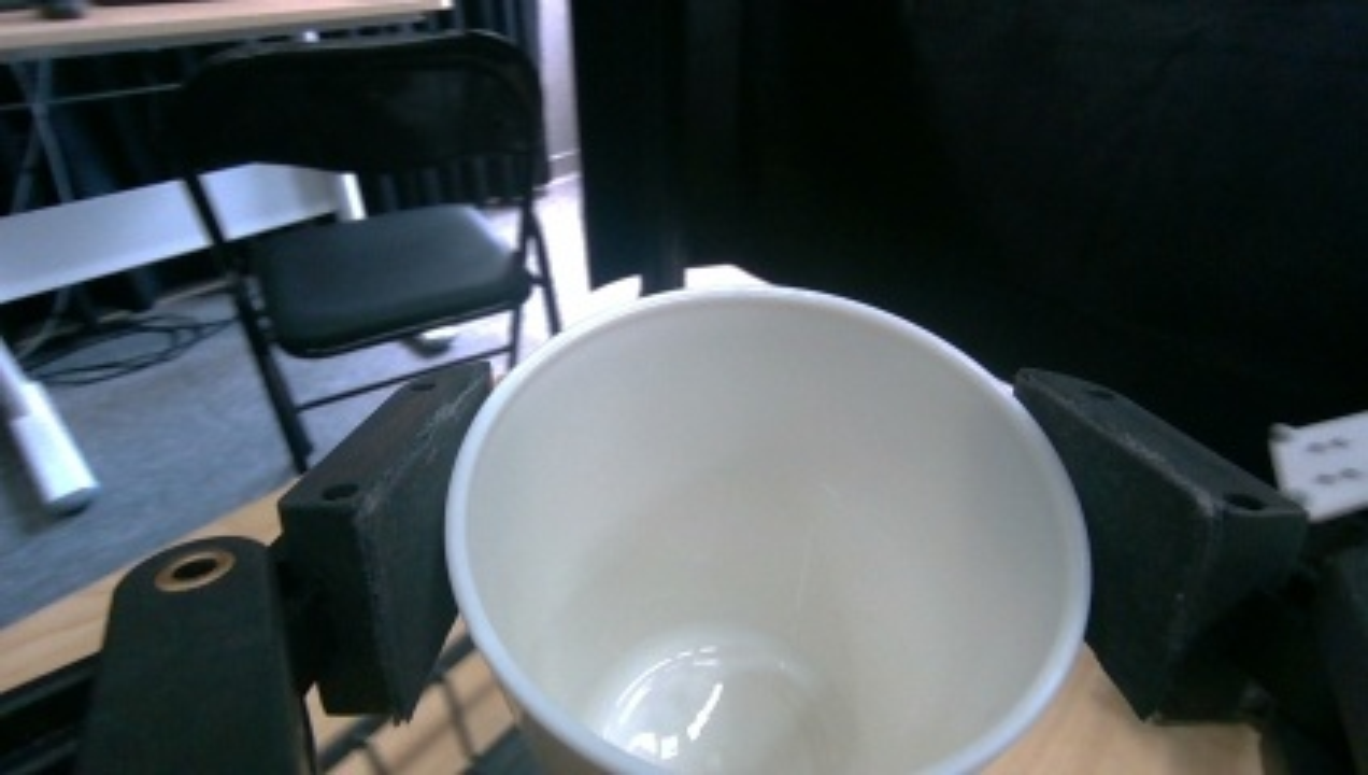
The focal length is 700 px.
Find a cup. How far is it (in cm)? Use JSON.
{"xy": [759, 534], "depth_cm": 12.3}
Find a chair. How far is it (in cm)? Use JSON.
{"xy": [366, 266], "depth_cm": 104.6}
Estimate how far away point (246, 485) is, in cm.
128.6
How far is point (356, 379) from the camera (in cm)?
151.0
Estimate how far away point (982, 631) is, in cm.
8.7
